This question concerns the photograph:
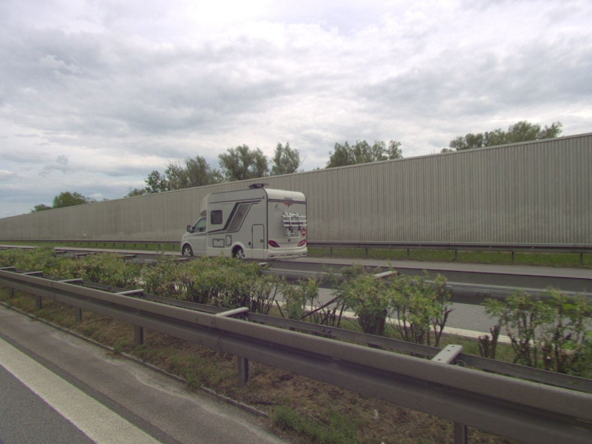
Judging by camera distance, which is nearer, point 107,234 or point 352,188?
point 352,188

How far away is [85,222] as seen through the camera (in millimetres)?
43702

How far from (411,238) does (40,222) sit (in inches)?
2165

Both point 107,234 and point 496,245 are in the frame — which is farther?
point 107,234

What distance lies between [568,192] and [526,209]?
4.68 feet

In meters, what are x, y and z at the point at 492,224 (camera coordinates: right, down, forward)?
(7.92, 0.07, 16.16)

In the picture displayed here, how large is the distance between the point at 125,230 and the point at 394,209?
90.0 feet

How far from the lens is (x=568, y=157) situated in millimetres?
14538

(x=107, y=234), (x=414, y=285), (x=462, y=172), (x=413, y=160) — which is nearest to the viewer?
(x=414, y=285)

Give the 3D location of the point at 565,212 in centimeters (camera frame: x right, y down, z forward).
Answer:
(982, -34, 1460)

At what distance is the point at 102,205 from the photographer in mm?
40433

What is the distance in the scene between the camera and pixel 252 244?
45.1 ft

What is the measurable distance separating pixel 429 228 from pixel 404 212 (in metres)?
1.37

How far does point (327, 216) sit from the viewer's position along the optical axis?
12.1 metres

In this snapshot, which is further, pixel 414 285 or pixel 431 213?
pixel 431 213

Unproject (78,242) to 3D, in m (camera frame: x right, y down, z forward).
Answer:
(-21.92, 1.97, 40.12)

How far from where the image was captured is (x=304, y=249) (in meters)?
12.2

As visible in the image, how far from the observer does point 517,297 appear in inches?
124

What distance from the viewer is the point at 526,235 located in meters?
15.4

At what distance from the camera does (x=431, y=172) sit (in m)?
17.8

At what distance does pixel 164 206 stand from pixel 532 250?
26402 millimetres

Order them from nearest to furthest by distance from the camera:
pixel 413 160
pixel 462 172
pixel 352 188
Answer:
pixel 352 188, pixel 462 172, pixel 413 160

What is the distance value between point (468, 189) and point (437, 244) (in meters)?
2.93
